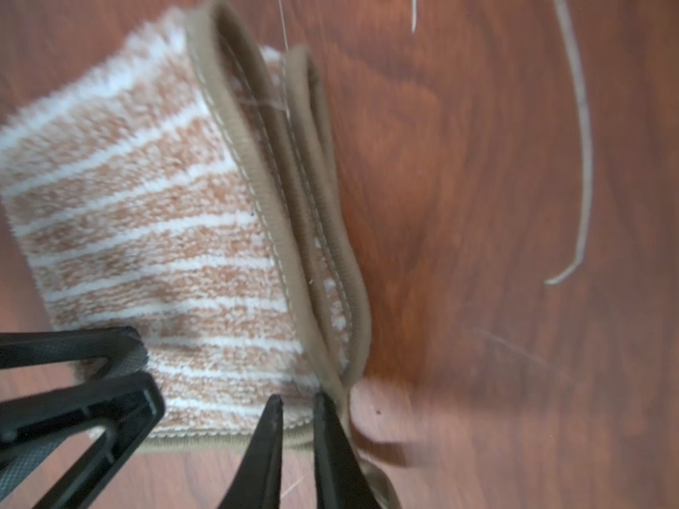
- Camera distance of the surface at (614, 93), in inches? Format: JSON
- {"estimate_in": 3.3}
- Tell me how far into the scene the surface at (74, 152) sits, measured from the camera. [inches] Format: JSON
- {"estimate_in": 3.8}
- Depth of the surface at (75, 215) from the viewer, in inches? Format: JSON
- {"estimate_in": 4.0}
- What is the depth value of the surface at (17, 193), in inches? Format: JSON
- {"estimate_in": 4.2}
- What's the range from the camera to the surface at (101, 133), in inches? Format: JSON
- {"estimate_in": 3.6}
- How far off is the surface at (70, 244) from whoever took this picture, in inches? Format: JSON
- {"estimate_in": 4.2}
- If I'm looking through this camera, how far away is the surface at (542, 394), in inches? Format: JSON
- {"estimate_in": 4.0}
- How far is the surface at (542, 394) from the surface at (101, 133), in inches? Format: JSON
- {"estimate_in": 6.7}
